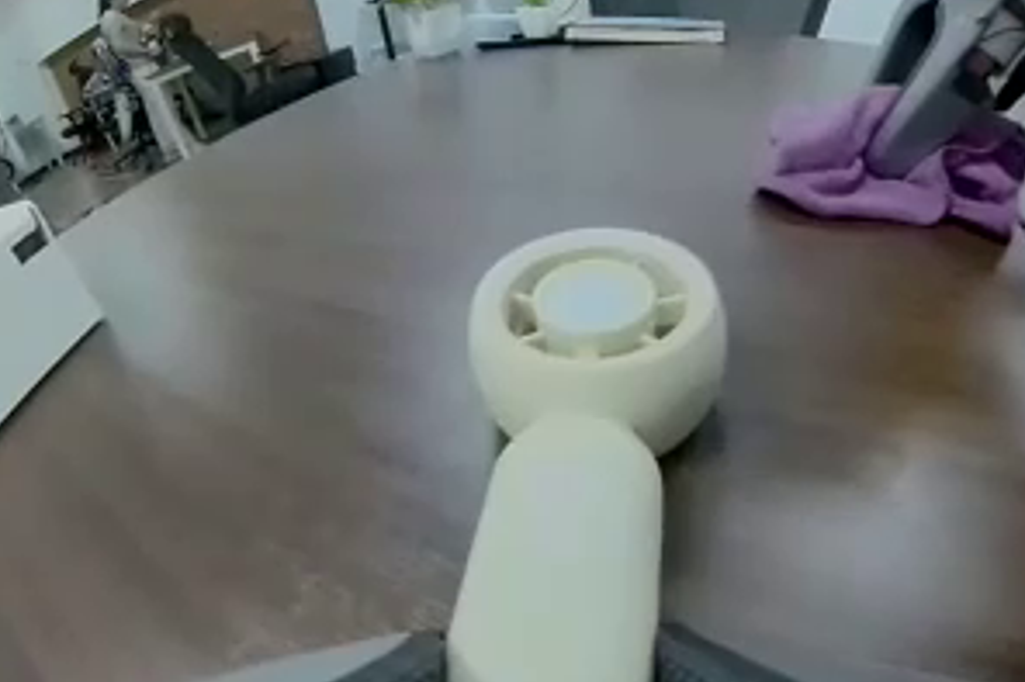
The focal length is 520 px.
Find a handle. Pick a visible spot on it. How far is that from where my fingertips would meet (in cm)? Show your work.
Where the fingertips would meet: at (578, 620), depth ≈ 11.0 cm
Handle: at (559, 597), depth ≈ 9.2 cm
Forward = object depth − fingertip depth = 9.2 − 11.0 = -1.8 cm
Right of the fingertips ≈ -0.5 cm
Down from the fingertips ≈ -1.3 cm
Total distance = √(forward² + right² + down²) = √((-1.8)² + (-0.5)² + (-1.3)²) = 2.3 cm
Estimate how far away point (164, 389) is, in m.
0.202
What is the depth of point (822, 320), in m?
0.185
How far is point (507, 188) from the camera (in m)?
0.300
